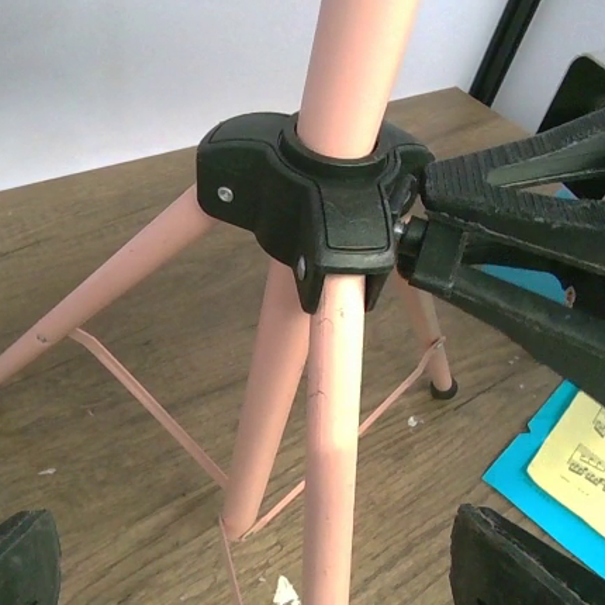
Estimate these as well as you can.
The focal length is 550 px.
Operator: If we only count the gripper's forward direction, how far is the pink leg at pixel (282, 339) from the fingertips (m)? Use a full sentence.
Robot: The approach depth from the fingertips to the pink leg at pixel (282, 339) is about 0.101 meters.
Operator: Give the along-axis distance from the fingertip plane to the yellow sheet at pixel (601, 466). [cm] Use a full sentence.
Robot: Depth-wise, along the approach, the yellow sheet at pixel (601, 466) lies in front of the fingers by 25.5 centimeters.
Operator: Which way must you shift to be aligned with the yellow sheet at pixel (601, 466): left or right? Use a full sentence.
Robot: Horizontally, the yellow sheet at pixel (601, 466) is offset from the gripper to the right.
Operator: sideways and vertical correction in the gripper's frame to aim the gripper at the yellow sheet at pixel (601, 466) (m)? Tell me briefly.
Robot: It's 0.258 meters to the right and 0.182 meters down.
